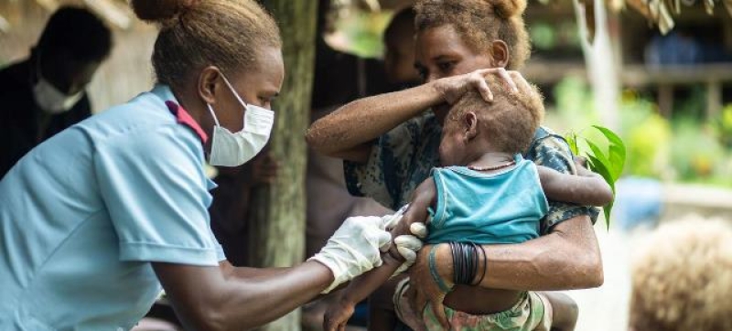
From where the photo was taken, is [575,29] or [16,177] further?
[575,29]

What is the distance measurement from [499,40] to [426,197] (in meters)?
0.57

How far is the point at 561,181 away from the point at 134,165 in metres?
1.05

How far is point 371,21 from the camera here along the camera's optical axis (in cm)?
1442

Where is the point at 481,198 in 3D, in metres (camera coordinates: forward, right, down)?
(2.70, 0.29, 0.08)

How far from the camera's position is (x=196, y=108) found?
268 centimetres

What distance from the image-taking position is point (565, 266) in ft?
8.81

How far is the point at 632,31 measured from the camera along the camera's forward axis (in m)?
15.3

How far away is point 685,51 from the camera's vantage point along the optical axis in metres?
14.4

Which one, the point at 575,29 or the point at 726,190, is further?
the point at 575,29

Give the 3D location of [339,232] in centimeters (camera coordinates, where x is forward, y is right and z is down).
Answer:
(273, -7, 17)

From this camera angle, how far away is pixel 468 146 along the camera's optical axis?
9.18ft

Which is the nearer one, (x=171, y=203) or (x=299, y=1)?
(x=171, y=203)

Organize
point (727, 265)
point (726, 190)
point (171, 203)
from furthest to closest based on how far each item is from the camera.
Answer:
point (726, 190), point (727, 265), point (171, 203)

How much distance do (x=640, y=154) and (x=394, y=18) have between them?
8284 mm

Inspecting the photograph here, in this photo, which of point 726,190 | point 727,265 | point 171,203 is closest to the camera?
point 171,203

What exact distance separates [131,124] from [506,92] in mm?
945

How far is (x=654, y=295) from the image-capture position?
3576mm

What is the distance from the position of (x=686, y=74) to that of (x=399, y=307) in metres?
12.0

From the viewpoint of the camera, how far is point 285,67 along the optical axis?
449 cm

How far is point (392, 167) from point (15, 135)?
119 inches

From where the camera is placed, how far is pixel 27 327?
247 cm

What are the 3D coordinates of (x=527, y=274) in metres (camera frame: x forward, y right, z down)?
(2.67, 0.40, 0.27)
